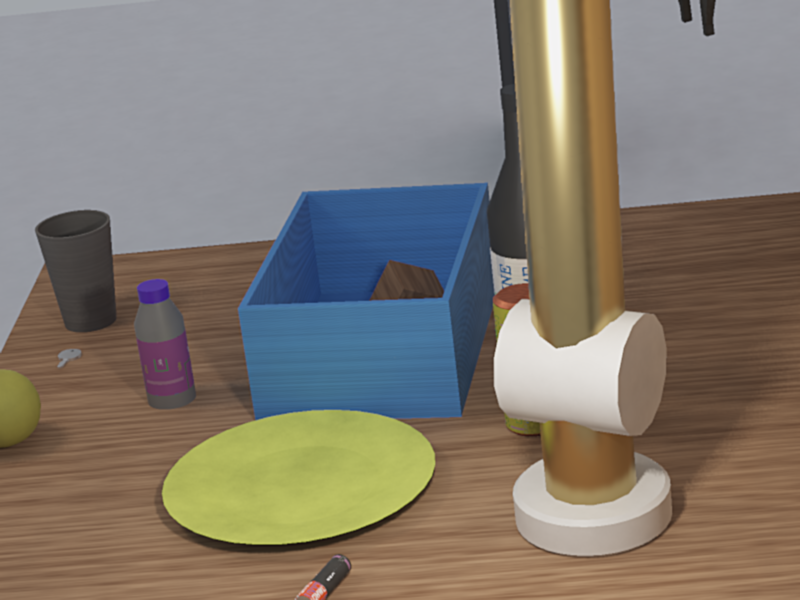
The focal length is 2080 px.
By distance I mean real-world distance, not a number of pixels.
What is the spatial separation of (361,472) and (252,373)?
171 millimetres

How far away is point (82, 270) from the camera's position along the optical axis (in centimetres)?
219.9

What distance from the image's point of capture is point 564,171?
159.7 cm

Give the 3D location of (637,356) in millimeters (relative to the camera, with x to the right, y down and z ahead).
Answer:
(189, 45, 1656)

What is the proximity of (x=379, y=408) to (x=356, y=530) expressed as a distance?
20.7 centimetres

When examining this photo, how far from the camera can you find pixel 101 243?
220.0cm

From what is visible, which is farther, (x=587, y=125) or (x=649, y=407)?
(x=649, y=407)

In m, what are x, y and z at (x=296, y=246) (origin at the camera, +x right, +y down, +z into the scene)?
(-0.107, -0.055, 2.149)

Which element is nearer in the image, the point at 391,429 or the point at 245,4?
the point at 391,429

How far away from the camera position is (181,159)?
509.2cm

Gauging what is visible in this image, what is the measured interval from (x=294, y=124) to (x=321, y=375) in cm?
332.8

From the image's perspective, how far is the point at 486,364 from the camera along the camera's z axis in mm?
2051

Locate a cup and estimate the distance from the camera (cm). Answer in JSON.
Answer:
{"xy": [80, 267], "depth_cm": 219.6}

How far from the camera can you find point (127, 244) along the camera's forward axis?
4.61 metres

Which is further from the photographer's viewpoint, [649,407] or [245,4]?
[245,4]

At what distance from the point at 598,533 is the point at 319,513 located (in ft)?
0.86

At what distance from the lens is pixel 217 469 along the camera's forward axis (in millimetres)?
1893

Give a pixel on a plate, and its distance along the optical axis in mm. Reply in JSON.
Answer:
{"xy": [298, 477], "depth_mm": 1871}

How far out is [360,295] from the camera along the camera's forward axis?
2.24 metres
